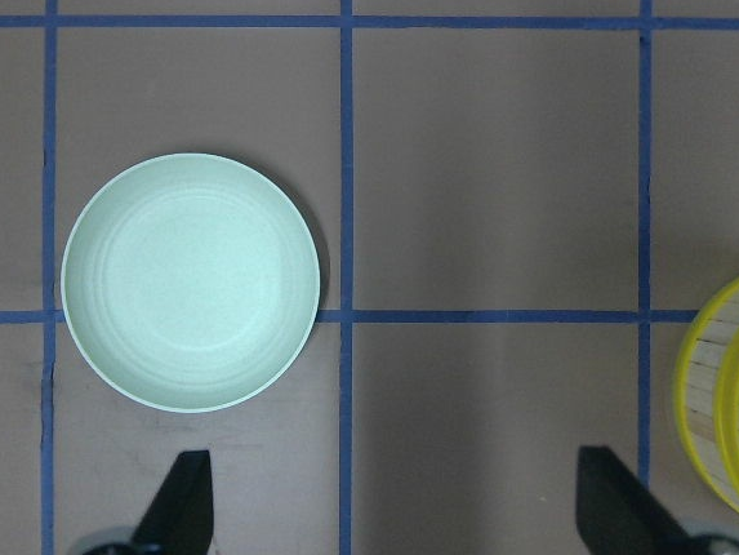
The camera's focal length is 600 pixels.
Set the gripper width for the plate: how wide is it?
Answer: roughly 20.1cm
